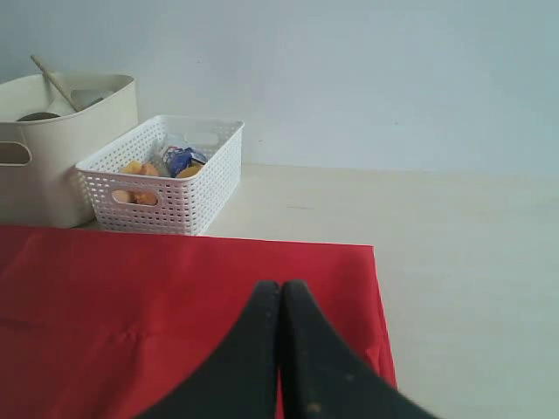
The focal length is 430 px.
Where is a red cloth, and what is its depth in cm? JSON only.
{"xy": [111, 316], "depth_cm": 38.8}
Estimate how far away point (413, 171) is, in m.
0.691
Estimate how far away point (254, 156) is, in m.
0.717
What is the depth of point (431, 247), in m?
0.504
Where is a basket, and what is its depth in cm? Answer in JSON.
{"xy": [189, 204], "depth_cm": 48.3}
